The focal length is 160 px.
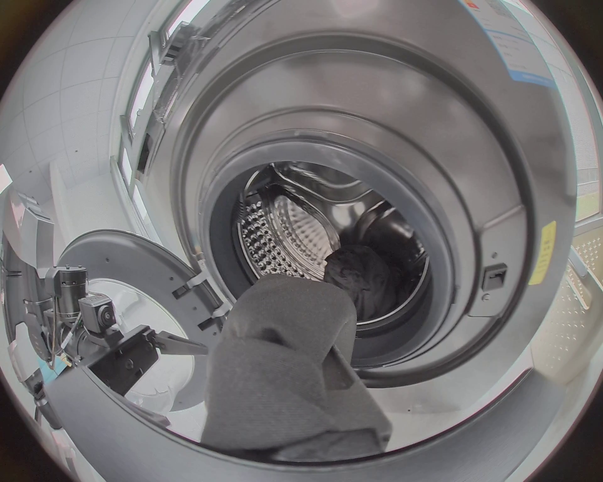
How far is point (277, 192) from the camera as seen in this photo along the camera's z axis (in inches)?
19.14

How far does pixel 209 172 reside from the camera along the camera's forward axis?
0.163 meters

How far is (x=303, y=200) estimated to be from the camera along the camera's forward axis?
44.9 cm

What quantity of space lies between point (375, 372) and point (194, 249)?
371 mm

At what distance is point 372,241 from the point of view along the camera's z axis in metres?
0.409

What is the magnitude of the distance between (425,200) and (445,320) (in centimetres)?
12.2

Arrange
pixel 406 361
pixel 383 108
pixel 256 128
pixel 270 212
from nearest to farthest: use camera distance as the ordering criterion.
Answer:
pixel 383 108
pixel 256 128
pixel 406 361
pixel 270 212

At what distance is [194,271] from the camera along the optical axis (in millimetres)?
272

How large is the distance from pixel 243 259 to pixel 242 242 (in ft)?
0.107

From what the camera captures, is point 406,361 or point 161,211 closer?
point 406,361

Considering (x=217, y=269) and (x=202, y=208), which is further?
(x=217, y=269)

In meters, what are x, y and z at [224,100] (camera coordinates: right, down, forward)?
(-0.070, -0.127, 0.109)

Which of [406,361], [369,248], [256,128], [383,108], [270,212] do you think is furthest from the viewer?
[270,212]

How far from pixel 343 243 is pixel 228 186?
33.8 cm

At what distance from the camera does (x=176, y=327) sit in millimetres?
233

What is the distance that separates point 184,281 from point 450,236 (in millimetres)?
354

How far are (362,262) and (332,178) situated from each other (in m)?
0.217

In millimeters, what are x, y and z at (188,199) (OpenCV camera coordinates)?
(-164, -60, 202)

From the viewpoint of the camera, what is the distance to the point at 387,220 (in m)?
0.383

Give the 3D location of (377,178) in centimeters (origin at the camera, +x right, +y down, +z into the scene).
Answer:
(4.8, -4.1, 9.7)

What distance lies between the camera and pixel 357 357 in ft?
0.696

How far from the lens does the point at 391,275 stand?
333mm

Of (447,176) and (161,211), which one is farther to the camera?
(161,211)
